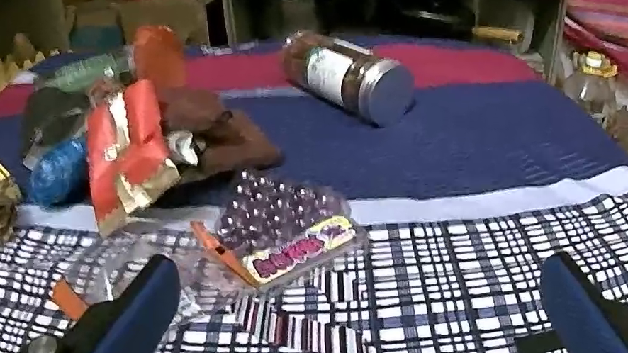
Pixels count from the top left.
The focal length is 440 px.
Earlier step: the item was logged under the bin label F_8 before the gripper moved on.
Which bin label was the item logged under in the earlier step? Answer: F_8
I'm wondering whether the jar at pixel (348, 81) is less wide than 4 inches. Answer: yes
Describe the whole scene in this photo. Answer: Two dark blue gripper fingers reach in from the bottom corners over a surface covered in cloth with navy, red, white and checked areas. A clear pack of round dark purple items with a bright label lies near the middle, with a pile of crinkly packages to the left. A jar with a silvery lid lies on its side farther back, and there are cluttered shelves or furniture behind.
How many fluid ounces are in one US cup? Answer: 8 fluid ounces
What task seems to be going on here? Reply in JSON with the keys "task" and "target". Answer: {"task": "apparently reaching to pick up an item from a cloth-covered surface", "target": "possibly the clear pack of round dark purple items, though this is not certain"}
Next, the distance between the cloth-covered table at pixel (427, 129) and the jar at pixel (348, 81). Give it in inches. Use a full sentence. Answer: The vector from the cloth-covered table at pixel (427, 129) to the jar at pixel (348, 81) has a length of 3.2 inches.
